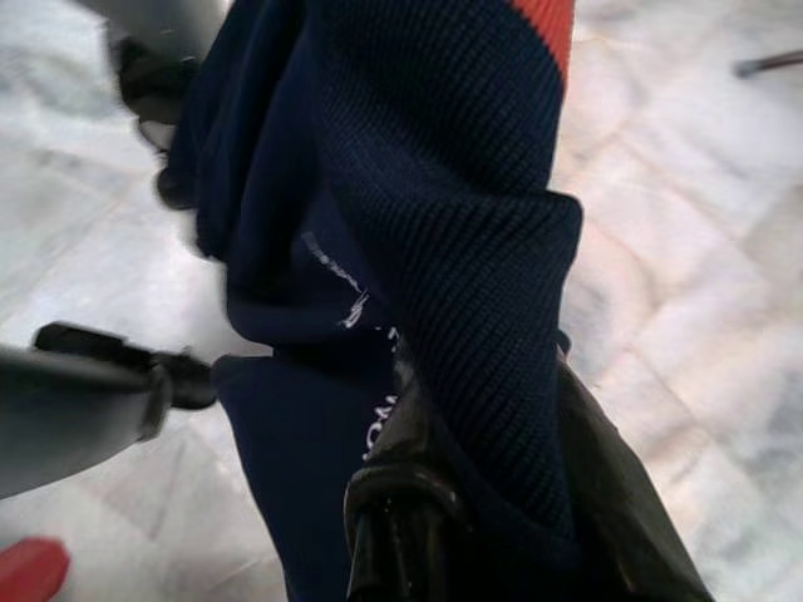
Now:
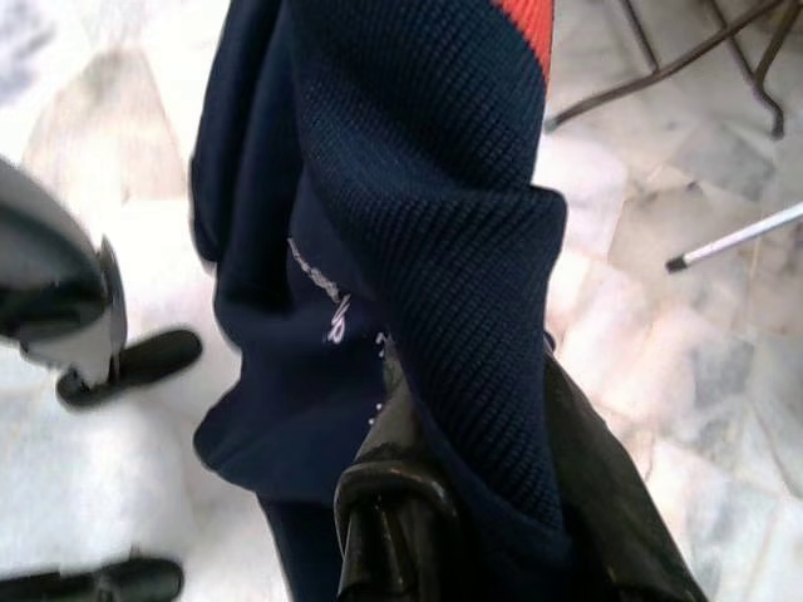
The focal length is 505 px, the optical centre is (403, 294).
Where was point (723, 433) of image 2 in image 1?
[784, 464]
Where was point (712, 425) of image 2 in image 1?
[775, 453]
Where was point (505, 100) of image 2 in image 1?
on the gripper
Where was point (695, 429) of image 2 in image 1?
[755, 449]
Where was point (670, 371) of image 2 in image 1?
[756, 384]
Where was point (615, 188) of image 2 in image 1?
[785, 169]
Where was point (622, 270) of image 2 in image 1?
[754, 261]
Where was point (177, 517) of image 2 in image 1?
[230, 336]
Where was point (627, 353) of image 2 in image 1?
[719, 348]
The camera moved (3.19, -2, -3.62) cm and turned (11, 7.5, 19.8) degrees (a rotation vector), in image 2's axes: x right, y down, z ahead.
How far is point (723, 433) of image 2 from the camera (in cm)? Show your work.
Match in image 1: (784, 464)
Lens distortion: small
Corrected for the turn = (784, 464) rotated by (-11, -7.5, -19.8) degrees = (756, 428)
Shift in x = 756 - 723 = 33 px
Pixels from centre = 756 - 403 = 353 px
Depth = (focal length * move right - pixels from centre * move ahead) / shift = (505 * 3.19 - 353 * (-3.62)) / 33 = (1610.95 - (-1277.86)) / 33 = 2888.81 / 33 = 87.5 cm
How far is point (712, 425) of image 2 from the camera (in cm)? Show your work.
Match in image 1: (775, 453)
Lens distortion: small
Corrected for the turn = (775, 453) rotated by (-11, -7.5, -19.8) degrees = (744, 421)
Shift in x = 744 - 712 = 32 px
Pixels from centre = 744 - 403 = 341 px
Depth = (focal length * move right - pixels from centre * move ahead) / shift = (505 * 3.19 - 341 * (-3.62)) / 32 = (1610.95 - (-1234.42)) / 32 = 2845.37 / 32 = 88.9 cm
